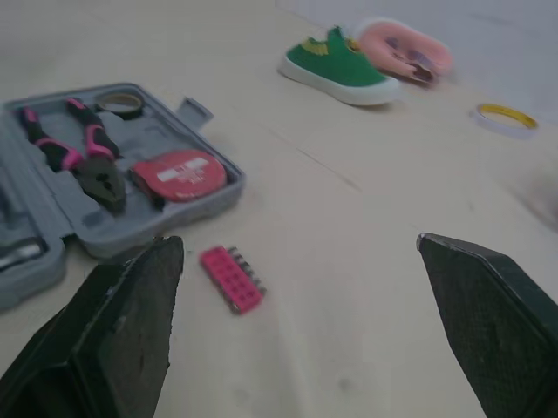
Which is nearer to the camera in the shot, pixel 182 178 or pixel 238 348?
pixel 238 348

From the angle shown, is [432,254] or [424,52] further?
[424,52]

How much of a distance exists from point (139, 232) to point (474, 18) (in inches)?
21.99

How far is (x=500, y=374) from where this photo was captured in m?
0.066

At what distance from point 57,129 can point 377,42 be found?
1.489ft

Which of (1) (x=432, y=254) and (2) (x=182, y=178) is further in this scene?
(2) (x=182, y=178)

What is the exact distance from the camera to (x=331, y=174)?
1.018ft

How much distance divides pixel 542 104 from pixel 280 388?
21.60 inches

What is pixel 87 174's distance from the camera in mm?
241

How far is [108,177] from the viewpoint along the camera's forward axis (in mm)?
244

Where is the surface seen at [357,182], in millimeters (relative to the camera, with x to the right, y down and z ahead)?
(69, -25, 307)

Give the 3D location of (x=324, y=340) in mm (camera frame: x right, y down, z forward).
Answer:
(25, 72, 189)

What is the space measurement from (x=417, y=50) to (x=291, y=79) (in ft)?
0.682

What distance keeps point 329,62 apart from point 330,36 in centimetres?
3.8

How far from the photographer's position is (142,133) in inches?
11.79

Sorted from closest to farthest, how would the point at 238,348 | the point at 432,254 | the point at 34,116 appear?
the point at 432,254
the point at 238,348
the point at 34,116

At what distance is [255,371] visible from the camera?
0.171 meters

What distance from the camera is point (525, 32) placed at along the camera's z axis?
47.0cm

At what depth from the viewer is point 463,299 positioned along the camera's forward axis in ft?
0.256

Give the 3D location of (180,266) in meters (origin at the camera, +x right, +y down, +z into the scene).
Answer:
(-0.029, 0.016, 0.099)

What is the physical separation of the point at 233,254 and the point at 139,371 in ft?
0.507

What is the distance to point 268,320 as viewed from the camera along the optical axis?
193 millimetres

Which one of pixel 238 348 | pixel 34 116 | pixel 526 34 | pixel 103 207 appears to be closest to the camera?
pixel 238 348
